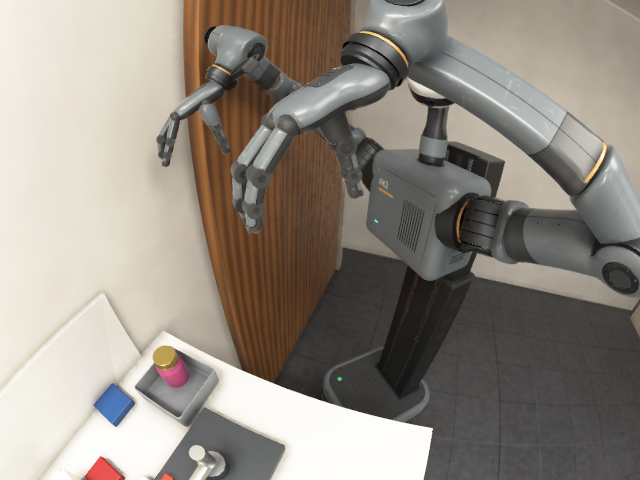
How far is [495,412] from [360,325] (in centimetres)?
107.6

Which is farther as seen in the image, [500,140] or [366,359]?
[500,140]

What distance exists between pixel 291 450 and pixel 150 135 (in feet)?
2.299

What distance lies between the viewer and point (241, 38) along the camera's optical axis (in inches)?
15.24

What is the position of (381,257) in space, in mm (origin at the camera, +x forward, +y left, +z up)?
(2520, -562, -160)

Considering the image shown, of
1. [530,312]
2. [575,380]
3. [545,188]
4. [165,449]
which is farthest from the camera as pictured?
[530,312]

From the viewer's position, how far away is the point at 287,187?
111.7 centimetres

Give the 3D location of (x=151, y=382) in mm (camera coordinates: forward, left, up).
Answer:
(501, 383, -324)

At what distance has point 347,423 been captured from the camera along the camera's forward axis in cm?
47.9

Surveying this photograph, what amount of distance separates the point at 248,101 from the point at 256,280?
2.068 ft

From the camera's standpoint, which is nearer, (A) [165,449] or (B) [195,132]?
(A) [165,449]

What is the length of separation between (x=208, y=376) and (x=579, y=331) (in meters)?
2.768

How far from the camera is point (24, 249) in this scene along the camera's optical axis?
0.275 metres

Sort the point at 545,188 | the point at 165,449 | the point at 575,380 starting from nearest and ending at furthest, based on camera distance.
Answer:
the point at 165,449, the point at 575,380, the point at 545,188

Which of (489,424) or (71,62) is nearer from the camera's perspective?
(71,62)

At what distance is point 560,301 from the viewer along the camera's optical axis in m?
1.938

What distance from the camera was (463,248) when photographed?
0.509m

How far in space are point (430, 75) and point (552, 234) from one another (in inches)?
9.90

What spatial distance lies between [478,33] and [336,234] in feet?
6.087

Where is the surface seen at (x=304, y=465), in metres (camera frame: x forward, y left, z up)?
(0.400, 0.029, -0.416)

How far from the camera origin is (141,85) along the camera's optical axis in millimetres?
431

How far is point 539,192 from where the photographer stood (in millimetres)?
1719

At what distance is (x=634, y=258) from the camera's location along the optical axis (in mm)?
147
